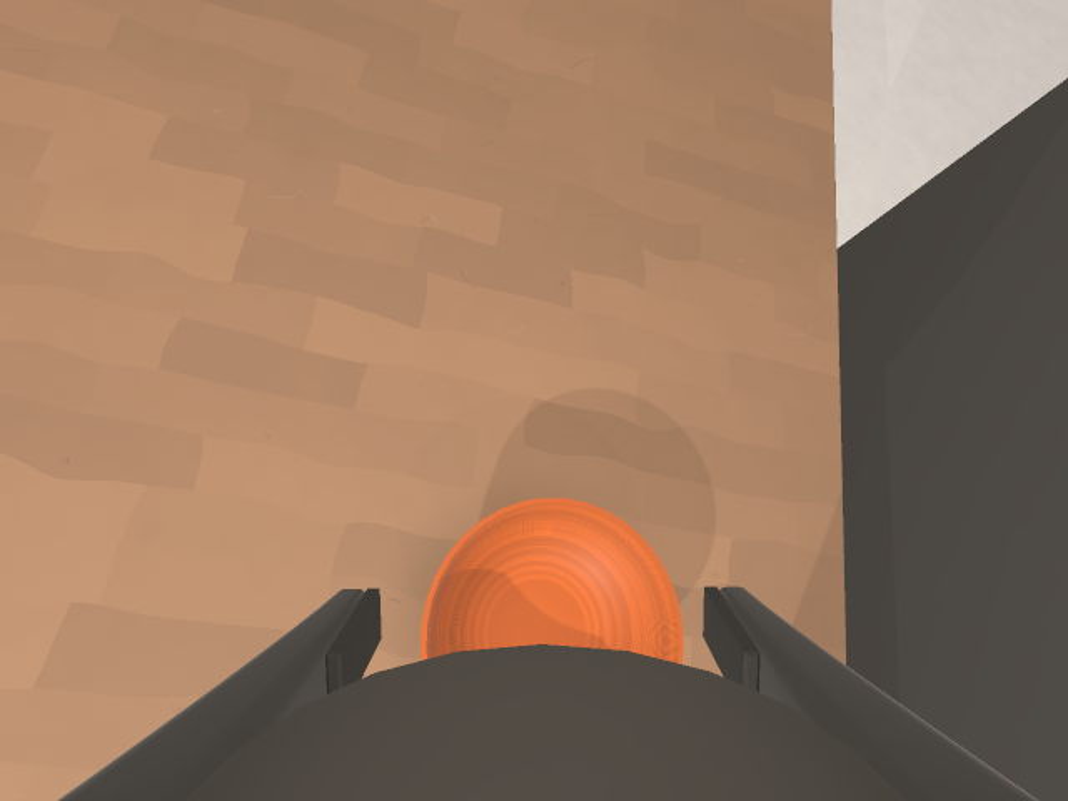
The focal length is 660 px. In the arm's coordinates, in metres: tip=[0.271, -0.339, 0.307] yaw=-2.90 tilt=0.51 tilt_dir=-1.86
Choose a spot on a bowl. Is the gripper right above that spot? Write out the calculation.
Bowl: pixel (553, 586)
Going straight down, the gripper lands at: (414, 610)
Offset right in the picture ≈ 0.080 m
Offset up in the picture ≈ 0.013 m
Picture right, in the arm's axes = (cos(yaw), sin(yaw)) = (cos(-2.90), sin(-2.90)) = (-0.971, -0.239)
Picture up, in the arm's axes = (-sin(yaw), cos(yaw)) = (0.239, -0.971)
Move = offset right × picture right + offset up × picture up = 0.080 × (-0.971, -0.239) + 0.013 × (0.239, -0.971) = (-0.075, -0.032) m
Goal = tip + move = (0.271, -0.339) + (-0.075, -0.032) = (0.196, -0.371) m
Distance to move = √((-0.075)² + (-0.032)²) = 0.082 m
Lined up (within 0.02 m)? 0.082 ≥ 0.02, so no
